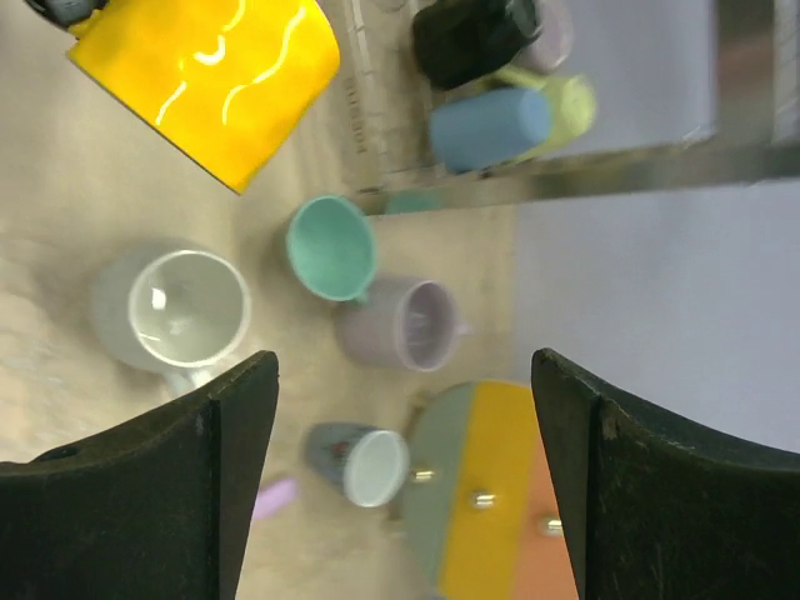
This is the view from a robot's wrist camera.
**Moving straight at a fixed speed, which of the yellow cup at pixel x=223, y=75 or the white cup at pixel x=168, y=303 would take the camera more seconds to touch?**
The white cup.

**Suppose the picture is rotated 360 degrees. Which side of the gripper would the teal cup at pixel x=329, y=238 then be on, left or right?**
Left.

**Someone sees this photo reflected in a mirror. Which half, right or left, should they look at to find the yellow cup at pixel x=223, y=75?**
Right.

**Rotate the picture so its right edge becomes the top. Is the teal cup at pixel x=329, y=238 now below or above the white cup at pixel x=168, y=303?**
Above.

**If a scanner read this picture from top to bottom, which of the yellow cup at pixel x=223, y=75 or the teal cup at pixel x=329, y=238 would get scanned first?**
The yellow cup.

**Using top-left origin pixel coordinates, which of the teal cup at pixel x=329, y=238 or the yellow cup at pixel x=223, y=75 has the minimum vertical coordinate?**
The yellow cup.

